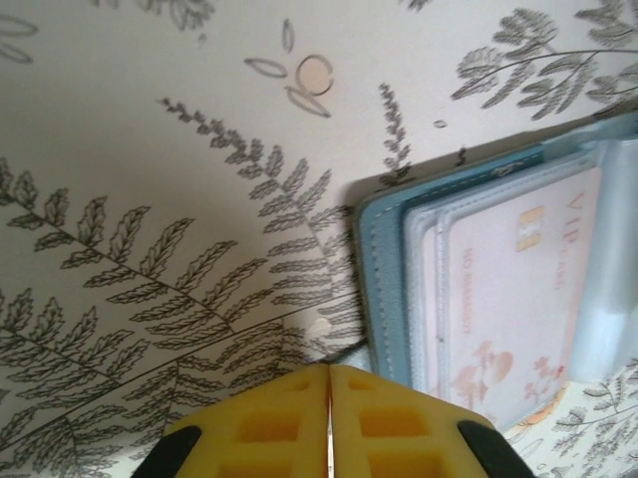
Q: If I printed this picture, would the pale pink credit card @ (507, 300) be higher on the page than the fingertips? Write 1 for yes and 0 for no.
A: 1
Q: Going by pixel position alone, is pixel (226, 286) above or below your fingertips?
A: above
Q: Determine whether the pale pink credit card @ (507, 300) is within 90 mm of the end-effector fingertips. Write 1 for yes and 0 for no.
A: 1
